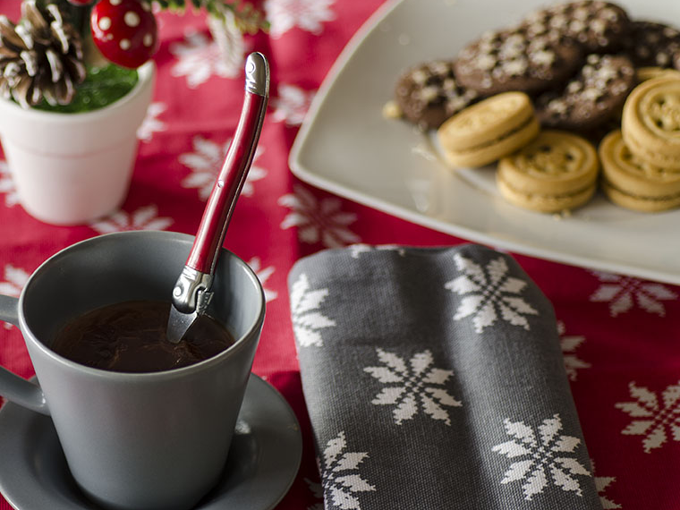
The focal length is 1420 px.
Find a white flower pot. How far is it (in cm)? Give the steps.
Location: (70, 151)
Endpoints: (8, 162), (134, 143)
Apparent size = sqrt((134 - 8)^2 + (162 - 143)^2) = 127 px
True size ≈ 5.8 cm
Distance from the camera = focal length * true size / apparent size = 1420 * 5.8 / 127 = 64.9 cm
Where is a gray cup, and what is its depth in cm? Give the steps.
Location: (123, 408)
Endpoints: (32, 276), (219, 476)
Apparent size = sqrt((219 - 32)^2 + (476 - 276)^2) = 274 px
True size ≈ 9.7 cm
Distance from the camera = focal length * true size / apparent size = 1420 * 9.7 / 274 = 50.3 cm
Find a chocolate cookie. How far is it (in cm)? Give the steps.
Location: (515, 63)
Endpoints: (453, 66), (580, 57)
Apparent size = sqrt((580 - 453)^2 + (66 - 57)^2) = 127 px
True size ≈ 6.1 cm
Distance from the camera = focal length * true size / apparent size = 1420 * 6.1 / 127 = 68.2 cm
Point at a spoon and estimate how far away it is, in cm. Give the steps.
Location: (219, 204)
Endpoints: (174, 342), (265, 58)
Apparent size = sqrt((265 - 174)^2 + (342 - 58)^2) = 298 px
True size ≈ 10.4 cm
Distance from the camera = focal length * true size / apparent size = 1420 * 10.4 / 298 = 49.6 cm
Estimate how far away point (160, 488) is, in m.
0.507
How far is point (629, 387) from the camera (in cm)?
57.8
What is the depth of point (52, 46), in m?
0.607
